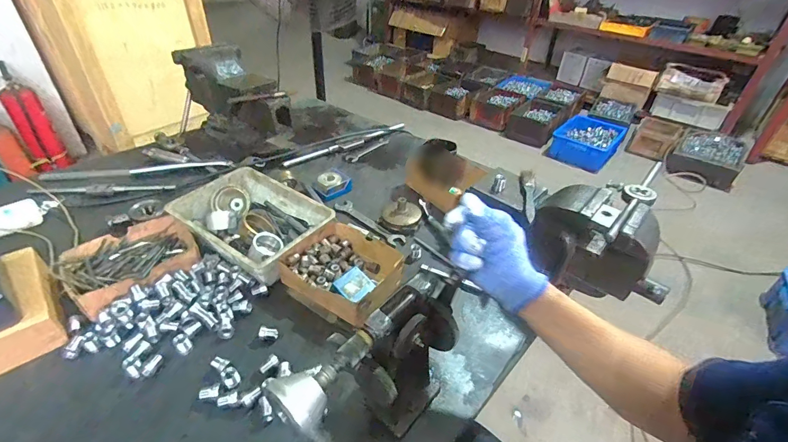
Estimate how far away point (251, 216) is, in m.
0.640
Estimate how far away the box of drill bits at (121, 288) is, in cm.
60.4
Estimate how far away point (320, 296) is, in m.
0.596
